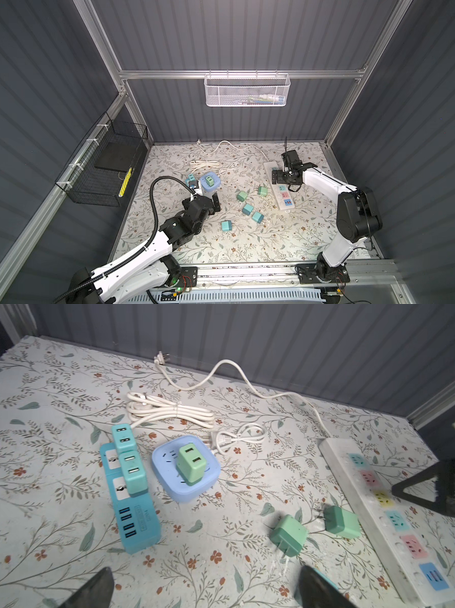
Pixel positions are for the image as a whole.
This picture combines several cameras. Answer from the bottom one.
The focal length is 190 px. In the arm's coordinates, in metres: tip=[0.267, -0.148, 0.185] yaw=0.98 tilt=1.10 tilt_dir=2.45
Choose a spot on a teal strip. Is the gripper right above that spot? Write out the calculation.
Teal strip: pixel (137, 526)
Where the gripper would land: (175, 601)
Offset right in the picture ~ -0.058 m
Offset up in the picture ~ 0.073 m
Picture right, in the arm's axes = (cos(yaw), sin(yaw)) = (cos(0.98), sin(0.98)) = (0.557, 0.830)
Picture up, in the arm's axes = (-sin(yaw), cos(yaw)) = (-0.830, 0.557)
Move = offset right * picture right + offset up * picture up = -0.058 * (0.557, 0.830) + 0.073 * (-0.830, 0.557) = (-0.093, -0.007) m
Goal = tip + move = (0.267, -0.148) + (-0.093, -0.007) = (0.174, -0.155) m
Length of the move = sqrt((-0.093)**2 + (-0.007)**2) = 0.093 m
Lined up (within 0.02 m)? 0.093 >= 0.02, so no
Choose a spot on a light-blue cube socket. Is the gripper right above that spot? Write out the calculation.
Light-blue cube socket: pixel (169, 488)
Where the gripper would land: (175, 601)
Offset right in the picture ~ -0.024 m
Offset up in the picture ~ 0.132 m
Picture right, in the arm's axes = (cos(yaw), sin(yaw)) = (cos(0.98), sin(0.98)) = (0.557, 0.830)
Picture up, in the arm's axes = (-sin(yaw), cos(yaw)) = (-0.830, 0.557)
Move = offset right * picture right + offset up * picture up = -0.024 * (0.557, 0.830) + 0.132 * (-0.830, 0.557) = (-0.123, 0.054) m
Goal = tip + move = (0.267, -0.148) + (-0.123, 0.054) = (0.144, -0.094) m
Length of the move = sqrt((-0.123)**2 + 0.054**2) = 0.134 m
Lined up (within 0.02 m)? 0.134 >= 0.02, so no
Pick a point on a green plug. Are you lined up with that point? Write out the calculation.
Green plug: pixel (190, 465)
Where the gripper would land: (175, 601)
Offset right in the picture ~ 0.002 m
Offset up in the picture ~ 0.140 m
Picture right, in the arm's axes = (cos(yaw), sin(yaw)) = (cos(0.98), sin(0.98)) = (0.557, 0.830)
Picture up, in the arm's axes = (-sin(yaw), cos(yaw)) = (-0.830, 0.557)
Move = offset right * picture right + offset up * picture up = 0.002 * (0.557, 0.830) + 0.140 * (-0.830, 0.557) = (-0.115, 0.080) m
Goal = tip + move = (0.267, -0.148) + (-0.115, 0.080) = (0.152, -0.068) m
Length of the move = sqrt((-0.115)**2 + 0.080**2) = 0.140 m
Lined up (within 0.02 m)? 0.140 >= 0.02, so no
